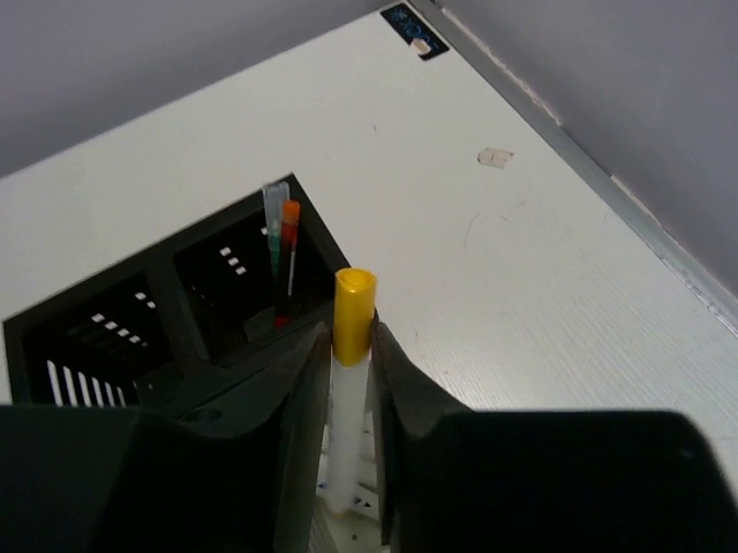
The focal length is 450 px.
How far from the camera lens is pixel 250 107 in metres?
0.500

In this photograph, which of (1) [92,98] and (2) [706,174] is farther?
(1) [92,98]

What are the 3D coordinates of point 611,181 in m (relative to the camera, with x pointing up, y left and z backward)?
(0.093, -0.222, -0.410)

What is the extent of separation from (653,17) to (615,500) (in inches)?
15.56

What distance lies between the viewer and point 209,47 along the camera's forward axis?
0.539 meters

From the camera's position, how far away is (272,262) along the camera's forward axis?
0.909 ft

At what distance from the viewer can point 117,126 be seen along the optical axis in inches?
22.06

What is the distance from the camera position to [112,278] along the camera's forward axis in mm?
260

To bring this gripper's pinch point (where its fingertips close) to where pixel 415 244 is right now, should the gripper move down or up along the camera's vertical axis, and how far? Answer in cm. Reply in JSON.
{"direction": "up", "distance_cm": 5.0}

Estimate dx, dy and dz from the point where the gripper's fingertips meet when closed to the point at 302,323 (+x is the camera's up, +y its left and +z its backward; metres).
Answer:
(-0.004, 0.027, -0.080)

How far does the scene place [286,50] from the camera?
583mm

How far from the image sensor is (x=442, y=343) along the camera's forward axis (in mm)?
352

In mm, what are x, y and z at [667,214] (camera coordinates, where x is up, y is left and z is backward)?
(59, -255, -382)

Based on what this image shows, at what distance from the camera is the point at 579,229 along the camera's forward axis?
381mm

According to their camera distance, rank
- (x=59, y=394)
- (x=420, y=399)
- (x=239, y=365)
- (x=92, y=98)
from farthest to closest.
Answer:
(x=92, y=98) > (x=59, y=394) > (x=239, y=365) > (x=420, y=399)

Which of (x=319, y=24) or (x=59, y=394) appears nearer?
(x=59, y=394)

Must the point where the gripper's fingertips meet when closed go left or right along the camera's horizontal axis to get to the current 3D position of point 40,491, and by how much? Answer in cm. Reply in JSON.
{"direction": "left", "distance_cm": 1.7}

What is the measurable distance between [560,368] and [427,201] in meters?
0.183

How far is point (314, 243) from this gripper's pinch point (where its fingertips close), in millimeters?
112

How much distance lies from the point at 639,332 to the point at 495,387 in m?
0.117

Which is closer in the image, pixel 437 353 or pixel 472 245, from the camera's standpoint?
pixel 437 353

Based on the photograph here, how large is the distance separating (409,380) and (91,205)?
48.4 cm

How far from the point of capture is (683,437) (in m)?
0.032

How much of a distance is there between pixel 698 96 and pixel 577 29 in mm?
125

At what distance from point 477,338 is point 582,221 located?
141mm

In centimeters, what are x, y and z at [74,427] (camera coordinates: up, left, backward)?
(-1.1, 2.3, -3.5)

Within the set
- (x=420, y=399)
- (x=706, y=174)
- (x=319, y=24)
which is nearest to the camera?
(x=420, y=399)
